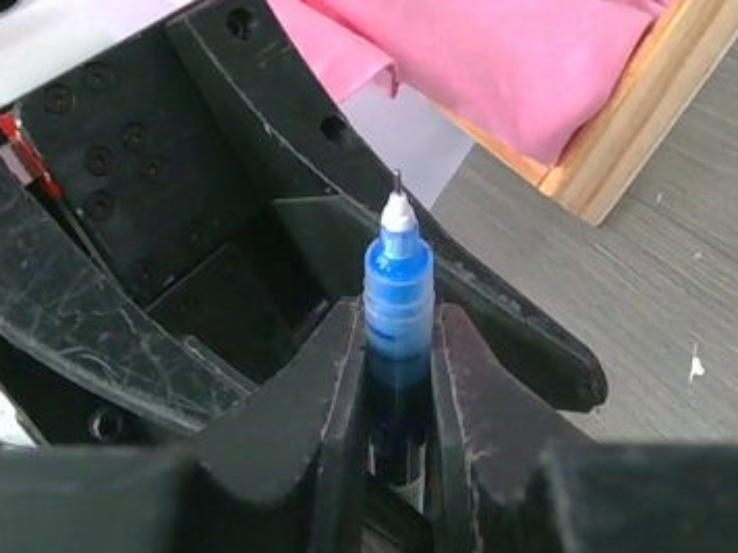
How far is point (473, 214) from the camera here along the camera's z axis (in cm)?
67.1

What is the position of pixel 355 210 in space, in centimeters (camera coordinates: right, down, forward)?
(-0.3, -1.4, 17.5)

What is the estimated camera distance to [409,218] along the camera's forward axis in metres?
0.105

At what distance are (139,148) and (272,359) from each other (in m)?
0.059

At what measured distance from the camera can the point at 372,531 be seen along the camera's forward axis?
0.446 feet

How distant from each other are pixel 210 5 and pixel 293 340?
0.082m

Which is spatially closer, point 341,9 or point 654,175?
point 341,9

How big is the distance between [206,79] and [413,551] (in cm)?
11.0

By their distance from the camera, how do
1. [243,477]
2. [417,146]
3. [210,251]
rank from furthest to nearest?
[417,146], [210,251], [243,477]

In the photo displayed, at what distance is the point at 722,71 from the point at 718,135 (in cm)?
4.8

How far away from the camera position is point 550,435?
0.279ft

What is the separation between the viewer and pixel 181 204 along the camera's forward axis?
0.609 feet

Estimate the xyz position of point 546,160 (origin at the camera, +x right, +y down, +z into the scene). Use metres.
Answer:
(0.114, -0.075, 0.514)

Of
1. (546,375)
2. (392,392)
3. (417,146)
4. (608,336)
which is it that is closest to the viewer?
(392,392)

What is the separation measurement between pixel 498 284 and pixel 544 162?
14.47 inches

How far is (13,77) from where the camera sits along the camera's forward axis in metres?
0.172

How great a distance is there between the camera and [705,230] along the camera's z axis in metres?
0.477

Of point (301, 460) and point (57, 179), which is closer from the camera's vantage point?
point (301, 460)

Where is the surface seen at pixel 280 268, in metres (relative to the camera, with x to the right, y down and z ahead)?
(-0.021, -0.002, 0.203)

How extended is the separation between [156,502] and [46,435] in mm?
137

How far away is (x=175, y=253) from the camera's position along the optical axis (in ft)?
0.607

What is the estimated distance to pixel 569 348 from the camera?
159 mm

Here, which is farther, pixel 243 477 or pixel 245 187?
pixel 245 187
